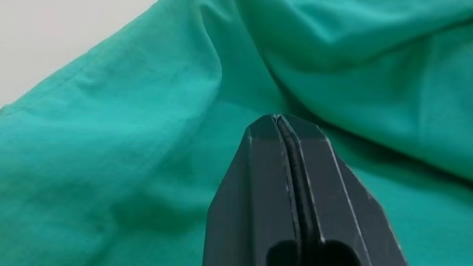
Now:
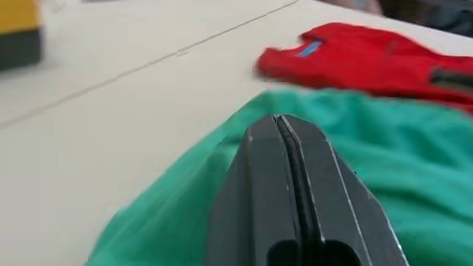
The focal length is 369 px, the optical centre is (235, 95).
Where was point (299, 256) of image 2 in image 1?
on the gripper
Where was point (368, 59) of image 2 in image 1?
out of view
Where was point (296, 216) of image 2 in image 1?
on the gripper
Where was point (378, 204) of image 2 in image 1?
on the gripper
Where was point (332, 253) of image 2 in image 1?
on the gripper
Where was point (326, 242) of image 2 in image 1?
on the gripper
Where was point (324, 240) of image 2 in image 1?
on the gripper
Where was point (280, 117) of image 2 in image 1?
on the gripper
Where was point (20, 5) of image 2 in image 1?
out of view
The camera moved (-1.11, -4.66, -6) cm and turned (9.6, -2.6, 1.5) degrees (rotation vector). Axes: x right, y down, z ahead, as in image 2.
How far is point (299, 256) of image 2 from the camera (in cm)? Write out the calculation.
In image 1: it moves with the camera, so can't triangulate
Estimated depth ≈ 6.0 cm
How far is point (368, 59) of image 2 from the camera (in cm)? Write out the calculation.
In image 1: out of view, so can't triangulate
Estimated depth ≈ 46.7 cm
